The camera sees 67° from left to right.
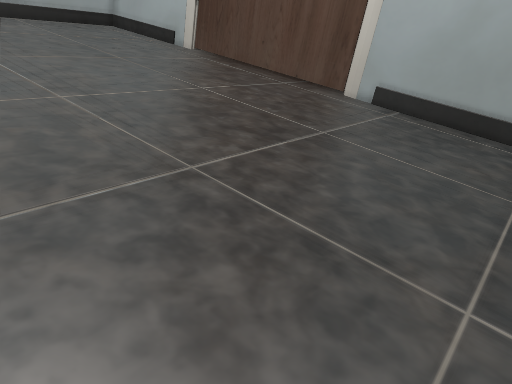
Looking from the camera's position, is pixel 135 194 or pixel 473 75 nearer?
pixel 135 194

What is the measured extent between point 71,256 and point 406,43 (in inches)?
45.81

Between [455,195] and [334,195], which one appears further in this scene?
[455,195]

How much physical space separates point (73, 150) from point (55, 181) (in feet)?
0.34

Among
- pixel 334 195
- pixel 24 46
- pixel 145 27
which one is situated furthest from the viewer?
pixel 145 27

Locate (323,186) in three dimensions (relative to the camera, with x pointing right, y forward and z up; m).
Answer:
(0.105, 0.598, 0.009)

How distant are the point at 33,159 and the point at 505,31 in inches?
45.44

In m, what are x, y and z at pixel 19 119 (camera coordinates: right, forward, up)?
(-0.393, 0.637, 0.120)

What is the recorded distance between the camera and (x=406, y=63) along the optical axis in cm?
119.7

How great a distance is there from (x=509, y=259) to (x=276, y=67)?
47.40 inches

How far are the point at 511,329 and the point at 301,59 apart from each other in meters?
1.25

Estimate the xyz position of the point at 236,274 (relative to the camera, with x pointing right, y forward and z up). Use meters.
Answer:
(-0.019, 0.371, -0.080)

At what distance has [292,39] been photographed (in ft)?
4.73

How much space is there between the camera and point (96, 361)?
0.26m

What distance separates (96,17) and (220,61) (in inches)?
34.29

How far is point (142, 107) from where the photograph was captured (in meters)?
0.81

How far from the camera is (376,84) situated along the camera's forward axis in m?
1.27

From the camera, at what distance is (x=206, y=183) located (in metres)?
0.54

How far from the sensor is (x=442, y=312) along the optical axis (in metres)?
0.37

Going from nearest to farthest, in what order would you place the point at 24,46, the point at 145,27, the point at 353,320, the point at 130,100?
the point at 353,320
the point at 130,100
the point at 24,46
the point at 145,27

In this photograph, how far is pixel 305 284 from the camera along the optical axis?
0.38 metres

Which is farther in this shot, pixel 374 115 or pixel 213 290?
pixel 374 115

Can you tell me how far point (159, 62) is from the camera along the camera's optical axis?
1327mm
